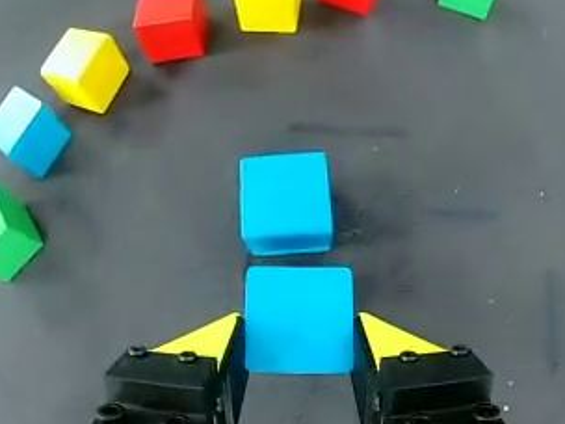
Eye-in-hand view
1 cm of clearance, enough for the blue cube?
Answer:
no
